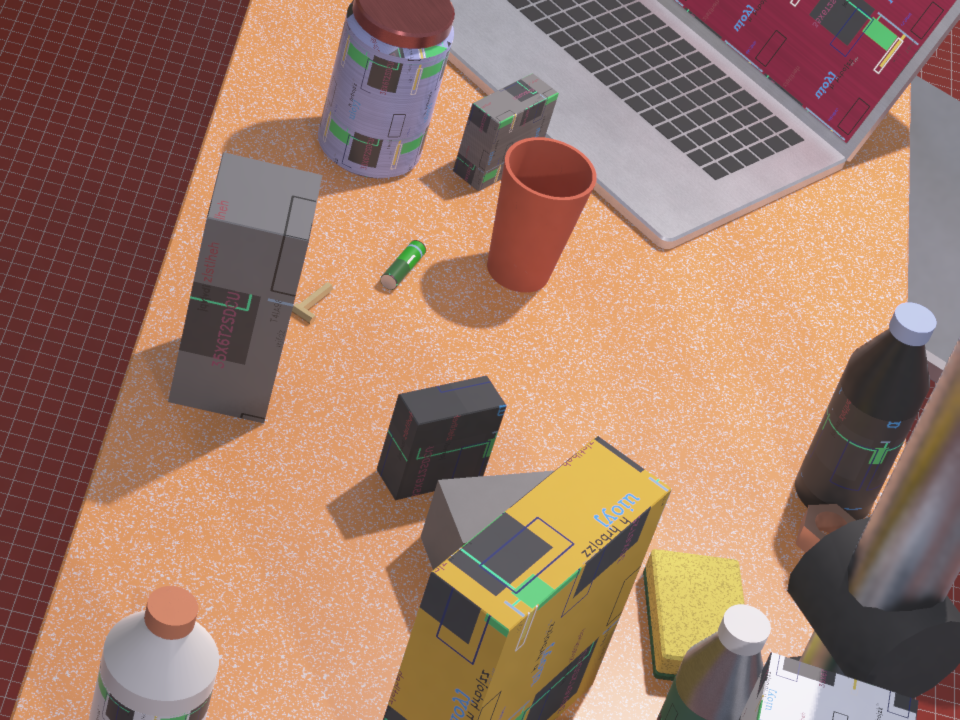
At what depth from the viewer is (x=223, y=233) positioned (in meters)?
1.77

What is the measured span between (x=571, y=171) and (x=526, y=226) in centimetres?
6.3

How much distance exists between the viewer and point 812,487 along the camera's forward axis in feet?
6.38

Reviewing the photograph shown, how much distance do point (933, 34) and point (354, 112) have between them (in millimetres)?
505

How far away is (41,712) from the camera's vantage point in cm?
167.1

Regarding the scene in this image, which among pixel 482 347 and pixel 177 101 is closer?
pixel 482 347

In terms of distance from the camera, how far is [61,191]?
3.29 meters

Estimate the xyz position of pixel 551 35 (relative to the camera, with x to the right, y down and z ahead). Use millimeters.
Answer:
(61, -276, 2278)

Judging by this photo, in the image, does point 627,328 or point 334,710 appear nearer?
point 334,710

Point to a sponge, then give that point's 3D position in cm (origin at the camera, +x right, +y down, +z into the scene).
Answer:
(686, 603), at (14.1, 16.6, 182.7)

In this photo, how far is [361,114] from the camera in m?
2.06

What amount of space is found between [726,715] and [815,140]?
736 millimetres

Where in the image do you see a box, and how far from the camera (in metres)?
[502,128], 2.090 metres

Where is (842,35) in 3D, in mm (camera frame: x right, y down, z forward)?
(306, -274, 2261)

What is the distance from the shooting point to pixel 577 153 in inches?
79.60

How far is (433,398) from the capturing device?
1.84 meters

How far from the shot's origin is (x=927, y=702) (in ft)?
9.89

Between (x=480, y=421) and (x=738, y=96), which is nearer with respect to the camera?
(x=480, y=421)
